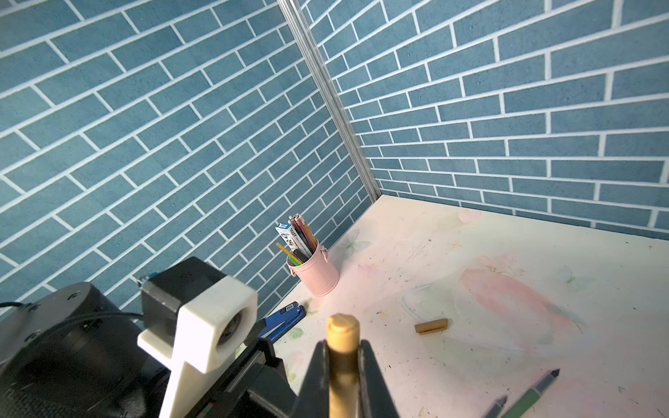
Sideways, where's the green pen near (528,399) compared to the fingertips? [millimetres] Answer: right 244 mm
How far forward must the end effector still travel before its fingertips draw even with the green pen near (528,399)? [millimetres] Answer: 111 mm
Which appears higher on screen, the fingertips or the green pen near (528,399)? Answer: the fingertips
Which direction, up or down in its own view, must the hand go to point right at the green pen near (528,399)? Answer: down
